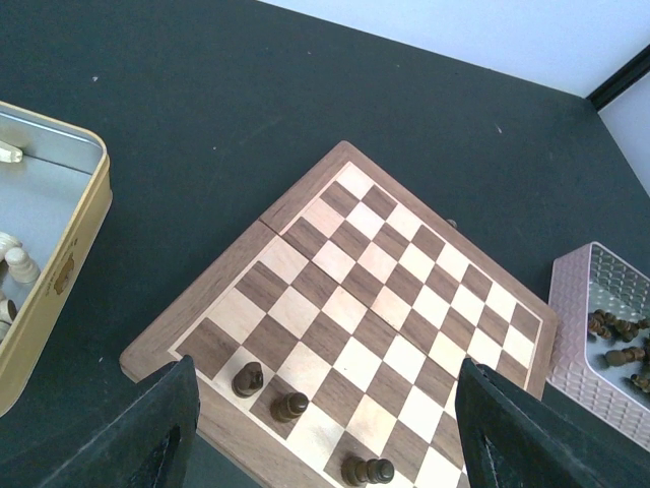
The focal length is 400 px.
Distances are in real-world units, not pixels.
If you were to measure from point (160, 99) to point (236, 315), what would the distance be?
0.230 meters

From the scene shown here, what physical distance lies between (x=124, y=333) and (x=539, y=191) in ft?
1.741

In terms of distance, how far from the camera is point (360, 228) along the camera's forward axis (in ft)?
1.178

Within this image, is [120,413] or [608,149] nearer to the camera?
[120,413]

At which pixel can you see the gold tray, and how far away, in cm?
[61,259], 23.7 cm

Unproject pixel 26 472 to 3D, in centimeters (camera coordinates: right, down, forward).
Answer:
(-3.8, 2.9, 5.0)

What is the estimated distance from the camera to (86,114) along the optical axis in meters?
0.336

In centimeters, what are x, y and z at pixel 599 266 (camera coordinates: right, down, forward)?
(32.6, 2.4, 47.1)

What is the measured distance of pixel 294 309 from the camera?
0.976 feet

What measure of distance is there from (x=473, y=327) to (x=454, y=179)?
203 mm

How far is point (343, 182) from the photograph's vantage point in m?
0.378

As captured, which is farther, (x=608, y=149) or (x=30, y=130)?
(x=608, y=149)

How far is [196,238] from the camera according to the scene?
322 mm

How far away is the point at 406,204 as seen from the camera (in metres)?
0.397

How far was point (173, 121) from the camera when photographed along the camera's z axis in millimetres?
366

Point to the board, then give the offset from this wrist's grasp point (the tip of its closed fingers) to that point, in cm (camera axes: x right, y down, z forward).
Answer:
(355,295), offset (2.3, 0.6, 22.8)

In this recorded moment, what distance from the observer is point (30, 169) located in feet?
0.963

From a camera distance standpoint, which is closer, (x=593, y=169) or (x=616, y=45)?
(x=593, y=169)

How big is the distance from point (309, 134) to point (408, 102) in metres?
0.177
